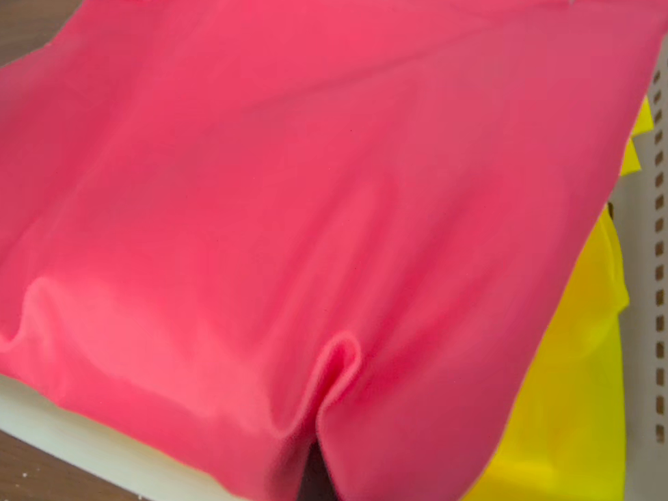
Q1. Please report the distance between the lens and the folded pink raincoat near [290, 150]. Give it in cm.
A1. The depth is 10.4 centimeters.

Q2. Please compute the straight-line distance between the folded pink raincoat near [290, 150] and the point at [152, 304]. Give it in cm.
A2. The distance is about 4.4 centimeters.

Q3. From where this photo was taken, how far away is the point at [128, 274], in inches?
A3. The camera is 4.0 inches from the point at [128, 274].

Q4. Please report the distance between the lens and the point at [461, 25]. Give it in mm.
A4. It's 116 millimeters away.

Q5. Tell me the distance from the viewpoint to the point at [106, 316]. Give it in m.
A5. About 0.101 meters.

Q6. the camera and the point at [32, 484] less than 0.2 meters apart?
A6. no

